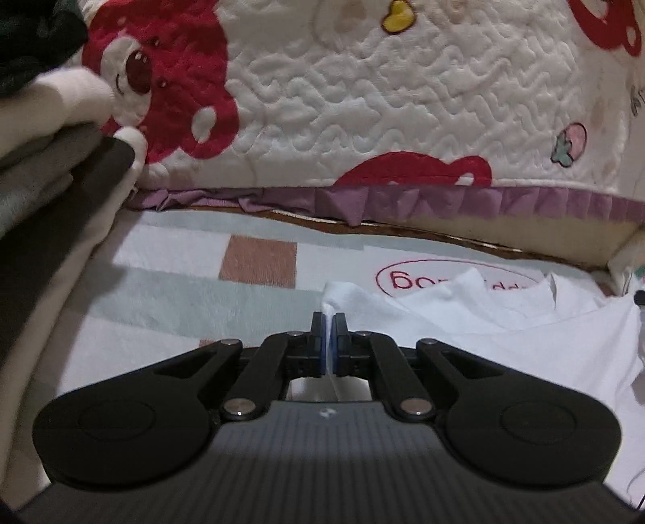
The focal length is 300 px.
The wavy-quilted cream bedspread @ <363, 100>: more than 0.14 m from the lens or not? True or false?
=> True.
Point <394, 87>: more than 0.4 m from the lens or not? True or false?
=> False.
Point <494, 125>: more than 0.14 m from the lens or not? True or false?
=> True.
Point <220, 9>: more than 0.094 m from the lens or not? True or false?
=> True.
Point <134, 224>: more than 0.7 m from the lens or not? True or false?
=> False.
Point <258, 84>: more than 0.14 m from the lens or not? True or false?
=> True.
